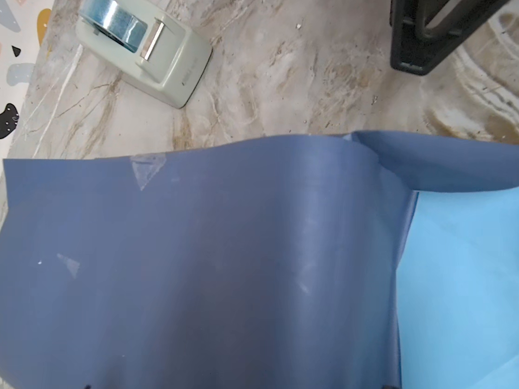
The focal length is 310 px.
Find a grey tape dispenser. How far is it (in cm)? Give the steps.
Position in the image: (132, 35)
Opposite edges: (80, 6), (199, 79)
Span in the image = √((199 − 80)² + (79 − 6)²) = 140 px
True span ≈ 10.0 cm
Depth = focal length × true span / span in the image = 310 × 10.0 / 140 = 22.1 cm
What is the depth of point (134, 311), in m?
0.13
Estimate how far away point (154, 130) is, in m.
0.27
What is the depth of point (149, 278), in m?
0.13
